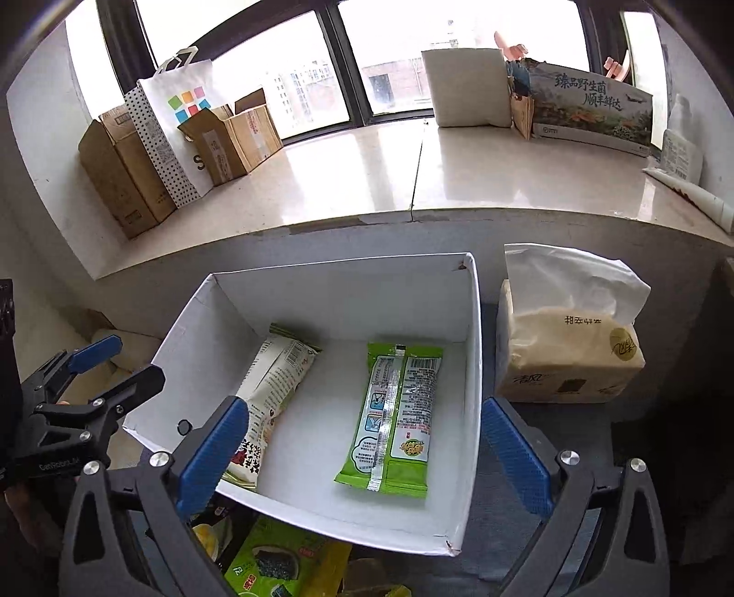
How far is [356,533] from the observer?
0.349 ft

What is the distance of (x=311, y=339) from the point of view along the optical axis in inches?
13.24

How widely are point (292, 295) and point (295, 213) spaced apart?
111 millimetres

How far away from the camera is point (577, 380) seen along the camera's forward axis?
178 mm

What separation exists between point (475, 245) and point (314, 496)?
29.1cm

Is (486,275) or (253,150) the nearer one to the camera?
(486,275)

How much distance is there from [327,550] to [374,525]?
2.02 inches

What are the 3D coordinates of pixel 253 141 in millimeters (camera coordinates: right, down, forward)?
(-280, -458, 590)

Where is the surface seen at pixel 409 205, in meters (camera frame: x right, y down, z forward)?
(0.048, -0.114, 0.266)

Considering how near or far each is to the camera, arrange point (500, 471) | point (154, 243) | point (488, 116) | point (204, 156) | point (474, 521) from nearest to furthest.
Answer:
1. point (474, 521)
2. point (500, 471)
3. point (488, 116)
4. point (154, 243)
5. point (204, 156)

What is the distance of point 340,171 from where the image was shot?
39.5 cm

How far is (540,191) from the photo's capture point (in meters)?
0.24

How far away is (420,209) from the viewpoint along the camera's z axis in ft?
0.84

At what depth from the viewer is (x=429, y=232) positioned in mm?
269

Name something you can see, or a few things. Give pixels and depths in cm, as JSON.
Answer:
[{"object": "beige soft tissue pack", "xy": [569, 340], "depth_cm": 17.7}, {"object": "cream packet", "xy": [275, 381], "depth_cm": 27.7}, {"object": "green packet", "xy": [394, 413], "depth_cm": 24.5}]

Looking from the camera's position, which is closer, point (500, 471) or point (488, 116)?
point (500, 471)

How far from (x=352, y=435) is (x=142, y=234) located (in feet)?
2.67

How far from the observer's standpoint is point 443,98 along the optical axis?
0.42 meters
